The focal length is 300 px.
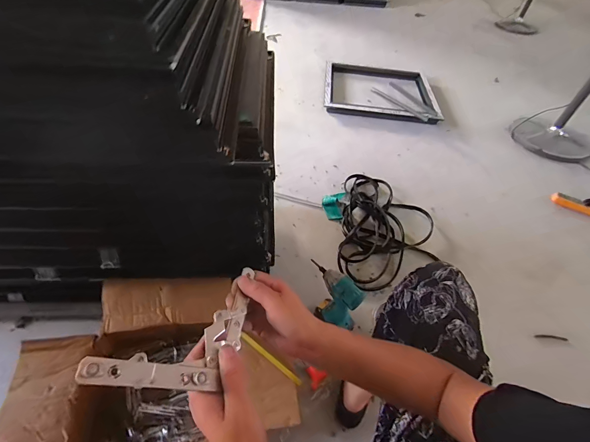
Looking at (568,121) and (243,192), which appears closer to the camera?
(243,192)

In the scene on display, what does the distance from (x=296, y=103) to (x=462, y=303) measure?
184.7 centimetres

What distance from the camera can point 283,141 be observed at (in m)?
1.56

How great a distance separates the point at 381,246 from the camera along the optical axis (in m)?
1.22

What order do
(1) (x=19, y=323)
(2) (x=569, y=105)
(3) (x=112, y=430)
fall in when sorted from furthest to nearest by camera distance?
(2) (x=569, y=105), (1) (x=19, y=323), (3) (x=112, y=430)

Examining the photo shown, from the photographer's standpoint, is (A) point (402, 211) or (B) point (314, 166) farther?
(B) point (314, 166)

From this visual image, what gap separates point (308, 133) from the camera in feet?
5.83

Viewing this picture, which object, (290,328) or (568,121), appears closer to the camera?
(290,328)

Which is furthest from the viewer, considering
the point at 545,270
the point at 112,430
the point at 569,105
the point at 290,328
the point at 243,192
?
the point at 569,105

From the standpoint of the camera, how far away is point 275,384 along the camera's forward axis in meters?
0.74

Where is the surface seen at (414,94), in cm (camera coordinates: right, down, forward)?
(90.7, -96.1, 228.2)

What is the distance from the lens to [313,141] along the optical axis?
167.1 centimetres

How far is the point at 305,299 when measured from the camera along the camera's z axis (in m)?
1.03

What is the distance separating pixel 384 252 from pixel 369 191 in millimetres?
356

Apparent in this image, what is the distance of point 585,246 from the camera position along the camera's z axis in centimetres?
129.3

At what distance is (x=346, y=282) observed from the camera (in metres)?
0.82

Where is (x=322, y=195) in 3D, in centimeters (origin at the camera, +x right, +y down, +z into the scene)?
(12.8, -12.3, 142.8)

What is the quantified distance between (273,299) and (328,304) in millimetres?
634

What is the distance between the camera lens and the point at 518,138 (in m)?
1.83

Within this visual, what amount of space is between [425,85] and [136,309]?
2443 millimetres

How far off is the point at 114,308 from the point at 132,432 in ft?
0.99

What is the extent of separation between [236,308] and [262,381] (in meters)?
0.47

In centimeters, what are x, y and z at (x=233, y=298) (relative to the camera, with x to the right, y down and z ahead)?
(-7.7, 9.7, 37.5)
